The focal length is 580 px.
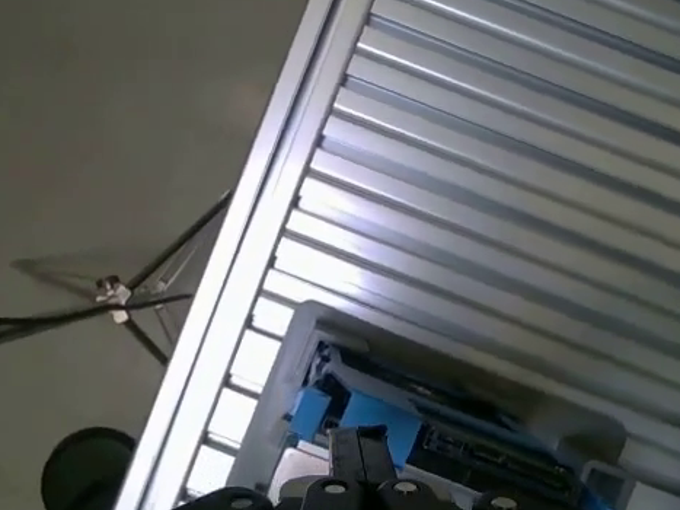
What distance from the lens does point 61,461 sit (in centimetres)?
113.3

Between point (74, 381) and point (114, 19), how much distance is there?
77.6cm

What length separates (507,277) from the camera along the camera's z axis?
365 mm

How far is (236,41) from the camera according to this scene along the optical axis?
1.209 meters

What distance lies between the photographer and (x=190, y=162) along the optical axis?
3.929ft

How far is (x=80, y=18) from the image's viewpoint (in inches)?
48.65

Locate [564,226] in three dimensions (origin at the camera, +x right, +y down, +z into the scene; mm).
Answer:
(139, -17, 365)

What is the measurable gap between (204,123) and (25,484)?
2.802 ft

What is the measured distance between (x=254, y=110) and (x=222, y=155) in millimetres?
114

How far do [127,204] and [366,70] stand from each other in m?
0.946

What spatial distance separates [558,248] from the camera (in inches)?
14.38

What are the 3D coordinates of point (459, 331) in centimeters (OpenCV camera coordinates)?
(7.4, 4.8, 36.4)

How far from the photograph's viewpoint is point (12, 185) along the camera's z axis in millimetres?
1215

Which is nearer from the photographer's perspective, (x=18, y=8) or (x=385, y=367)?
(x=385, y=367)

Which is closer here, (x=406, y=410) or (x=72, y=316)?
(x=406, y=410)

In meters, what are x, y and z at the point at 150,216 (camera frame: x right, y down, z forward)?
(-0.397, -0.081, 1.194)

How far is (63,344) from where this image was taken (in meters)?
1.181

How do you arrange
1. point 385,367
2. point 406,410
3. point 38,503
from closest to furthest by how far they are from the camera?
point 406,410
point 385,367
point 38,503

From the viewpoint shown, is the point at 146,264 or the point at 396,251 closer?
the point at 396,251

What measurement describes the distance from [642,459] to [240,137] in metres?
0.993

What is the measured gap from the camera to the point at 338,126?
14.62 inches

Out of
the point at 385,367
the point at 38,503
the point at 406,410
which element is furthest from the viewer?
the point at 38,503

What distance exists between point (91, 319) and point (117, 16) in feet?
2.135
